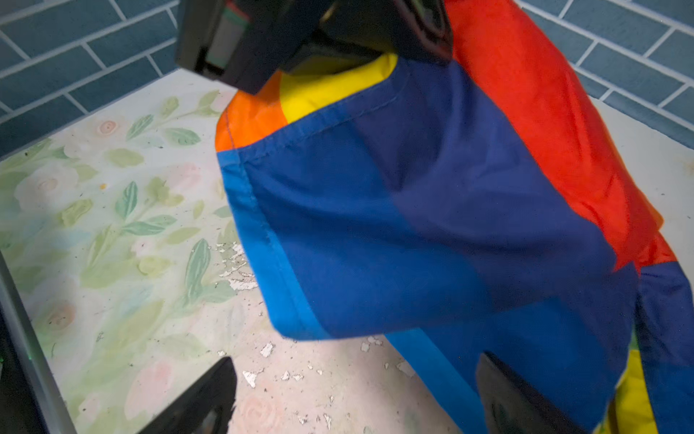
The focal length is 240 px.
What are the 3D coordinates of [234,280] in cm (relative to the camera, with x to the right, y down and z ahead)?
(-12.3, 5.4, 25.5)

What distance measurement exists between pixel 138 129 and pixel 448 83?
16.11 inches

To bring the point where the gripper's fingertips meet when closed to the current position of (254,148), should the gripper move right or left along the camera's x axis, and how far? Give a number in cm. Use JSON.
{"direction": "left", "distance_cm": 4.2}

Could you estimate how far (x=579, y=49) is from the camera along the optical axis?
15.13 inches

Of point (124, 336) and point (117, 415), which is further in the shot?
point (124, 336)

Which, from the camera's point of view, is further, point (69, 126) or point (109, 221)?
point (69, 126)

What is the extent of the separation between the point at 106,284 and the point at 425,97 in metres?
0.338

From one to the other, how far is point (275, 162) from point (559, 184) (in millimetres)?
150

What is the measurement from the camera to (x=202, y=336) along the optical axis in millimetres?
233

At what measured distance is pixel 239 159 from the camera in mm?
109

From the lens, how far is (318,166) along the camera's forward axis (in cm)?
10.9

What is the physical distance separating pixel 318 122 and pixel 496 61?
3.74 inches

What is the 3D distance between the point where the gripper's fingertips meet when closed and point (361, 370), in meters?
0.150

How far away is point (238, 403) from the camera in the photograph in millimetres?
212

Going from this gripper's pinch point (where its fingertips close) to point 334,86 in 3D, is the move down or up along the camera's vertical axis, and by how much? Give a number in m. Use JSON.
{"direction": "up", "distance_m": 0.105}

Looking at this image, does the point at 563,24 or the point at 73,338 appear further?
the point at 563,24

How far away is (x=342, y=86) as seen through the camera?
0.335 feet

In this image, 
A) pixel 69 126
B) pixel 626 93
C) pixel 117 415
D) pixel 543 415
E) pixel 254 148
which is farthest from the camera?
pixel 626 93

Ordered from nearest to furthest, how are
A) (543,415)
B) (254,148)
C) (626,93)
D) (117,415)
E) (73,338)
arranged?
(543,415) < (254,148) < (117,415) < (73,338) < (626,93)

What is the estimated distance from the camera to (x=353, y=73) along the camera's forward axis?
0.101 meters

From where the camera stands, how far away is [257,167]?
10.8cm

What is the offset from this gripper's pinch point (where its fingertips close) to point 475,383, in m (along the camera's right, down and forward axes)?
(0.070, 0.033, 0.043)

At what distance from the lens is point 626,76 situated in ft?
1.201

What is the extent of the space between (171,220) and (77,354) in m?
0.137

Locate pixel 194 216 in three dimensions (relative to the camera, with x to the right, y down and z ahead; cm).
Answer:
(-18.3, -0.9, 28.4)

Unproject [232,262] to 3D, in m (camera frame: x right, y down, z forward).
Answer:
(-0.128, 0.038, 0.263)

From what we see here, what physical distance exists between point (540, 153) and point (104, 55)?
563mm
